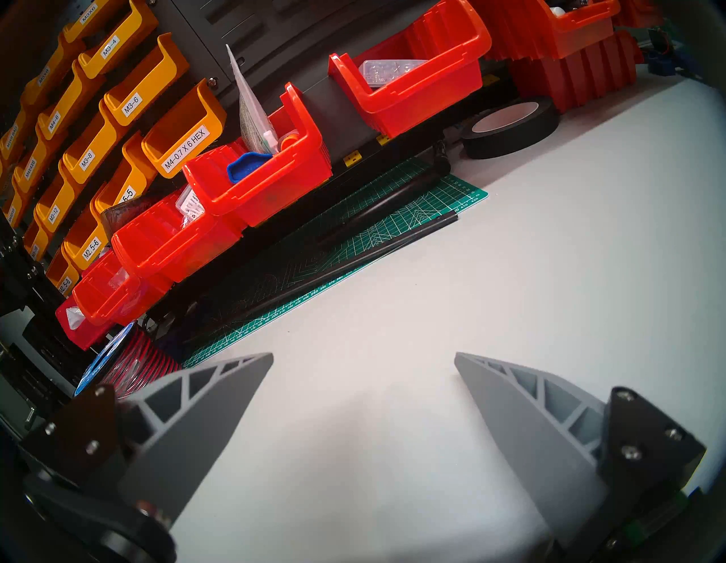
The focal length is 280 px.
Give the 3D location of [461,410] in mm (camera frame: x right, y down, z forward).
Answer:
(43, 55, 115)

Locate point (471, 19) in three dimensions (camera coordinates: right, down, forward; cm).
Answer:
(7.3, -17.7, 15.0)

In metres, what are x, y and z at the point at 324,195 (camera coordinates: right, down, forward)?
(-0.064, -0.148, 0.461)

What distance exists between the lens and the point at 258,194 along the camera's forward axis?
207mm

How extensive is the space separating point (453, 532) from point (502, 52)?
379 millimetres

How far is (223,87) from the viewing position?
0.980ft

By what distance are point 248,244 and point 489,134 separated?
0.417m

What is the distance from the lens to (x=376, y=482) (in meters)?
0.110

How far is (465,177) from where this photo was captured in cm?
27.9

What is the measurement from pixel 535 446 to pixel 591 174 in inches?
8.17

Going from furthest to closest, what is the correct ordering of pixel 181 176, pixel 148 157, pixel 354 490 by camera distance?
pixel 181 176, pixel 148 157, pixel 354 490

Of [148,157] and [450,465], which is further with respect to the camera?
[148,157]

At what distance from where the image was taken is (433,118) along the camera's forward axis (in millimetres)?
394

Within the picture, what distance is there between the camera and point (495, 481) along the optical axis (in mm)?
88

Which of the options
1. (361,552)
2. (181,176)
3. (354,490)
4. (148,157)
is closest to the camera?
(361,552)

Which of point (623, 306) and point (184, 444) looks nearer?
point (184, 444)

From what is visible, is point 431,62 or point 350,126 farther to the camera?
point 350,126

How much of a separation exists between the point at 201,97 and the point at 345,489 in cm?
34.7

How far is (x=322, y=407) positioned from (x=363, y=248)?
0.166 m

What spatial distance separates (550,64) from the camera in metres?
0.233

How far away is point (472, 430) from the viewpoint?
106 millimetres

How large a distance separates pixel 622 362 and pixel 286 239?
0.468 metres

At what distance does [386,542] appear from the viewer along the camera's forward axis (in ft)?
0.292
